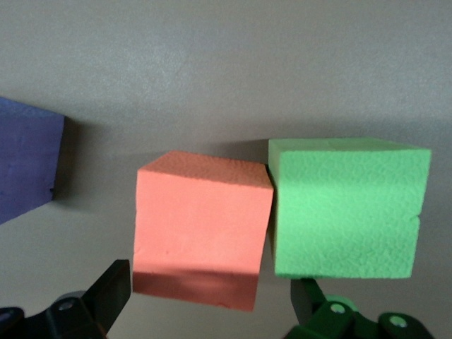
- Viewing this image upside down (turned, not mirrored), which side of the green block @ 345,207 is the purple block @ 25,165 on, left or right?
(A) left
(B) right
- (B) right
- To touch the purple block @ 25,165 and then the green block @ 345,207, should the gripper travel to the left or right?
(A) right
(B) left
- (A) right
